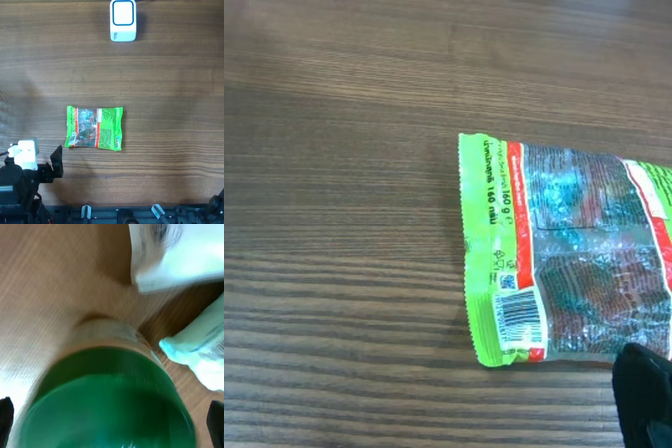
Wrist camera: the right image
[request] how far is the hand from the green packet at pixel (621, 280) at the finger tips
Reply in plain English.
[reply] I estimate 15.5 centimeters.
